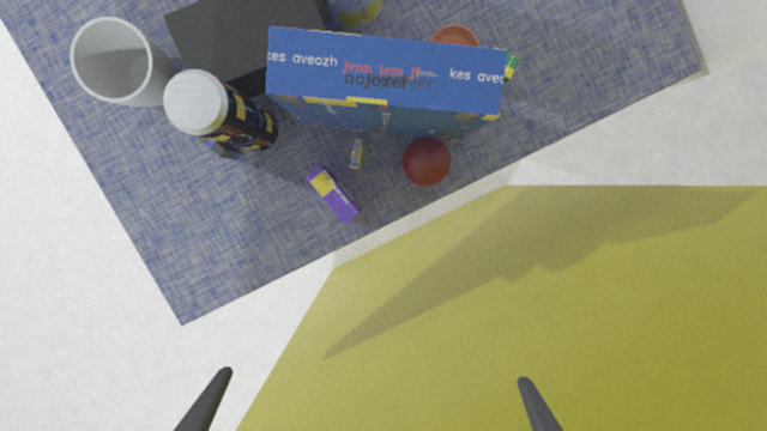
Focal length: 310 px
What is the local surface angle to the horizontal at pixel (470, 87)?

0 deg.

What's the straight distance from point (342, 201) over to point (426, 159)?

104 mm.

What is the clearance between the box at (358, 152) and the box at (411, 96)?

19 mm.

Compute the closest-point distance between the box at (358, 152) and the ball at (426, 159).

47 mm.

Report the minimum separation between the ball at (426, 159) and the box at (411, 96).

5 mm.

